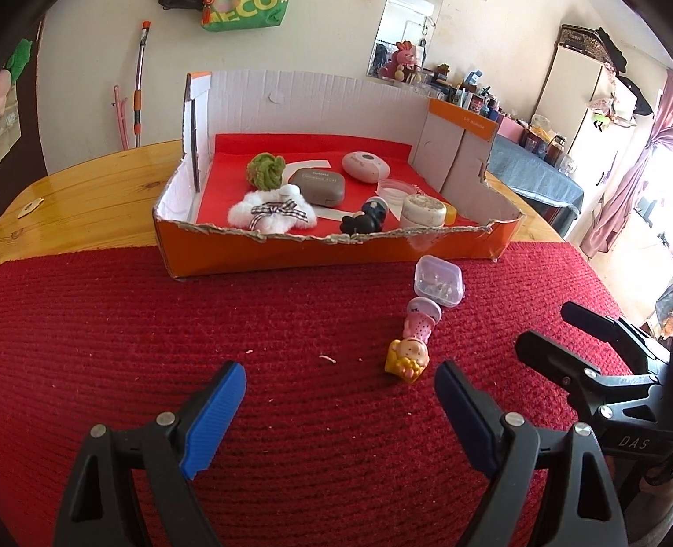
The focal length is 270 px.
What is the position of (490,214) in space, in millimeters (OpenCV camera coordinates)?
(152, -61, 233)

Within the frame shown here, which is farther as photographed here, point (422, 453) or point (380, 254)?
point (380, 254)

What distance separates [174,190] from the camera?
145 mm

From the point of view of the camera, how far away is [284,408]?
0.357 feet

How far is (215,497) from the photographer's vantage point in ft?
0.24

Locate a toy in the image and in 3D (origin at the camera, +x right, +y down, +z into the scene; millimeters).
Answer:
[412,344], at (37, 34, 125)

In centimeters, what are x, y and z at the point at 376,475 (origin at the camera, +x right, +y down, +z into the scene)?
(1.8, 8.7, 9.3)

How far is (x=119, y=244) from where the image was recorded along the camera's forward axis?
164 mm

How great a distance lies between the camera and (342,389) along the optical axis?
0.12m

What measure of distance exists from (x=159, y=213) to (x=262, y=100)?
0.703 ft

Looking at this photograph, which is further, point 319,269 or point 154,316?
point 319,269

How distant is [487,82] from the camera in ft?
3.69

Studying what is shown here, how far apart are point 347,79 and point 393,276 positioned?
0.818 ft

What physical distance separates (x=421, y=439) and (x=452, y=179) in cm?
27.6

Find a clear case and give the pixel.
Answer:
(439, 278)

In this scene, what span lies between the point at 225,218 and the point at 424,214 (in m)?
0.15

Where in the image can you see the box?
(339,250)

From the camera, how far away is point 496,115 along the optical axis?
1.09m

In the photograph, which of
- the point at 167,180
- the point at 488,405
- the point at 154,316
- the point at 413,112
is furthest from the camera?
the point at 413,112

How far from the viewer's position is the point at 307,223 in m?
0.19
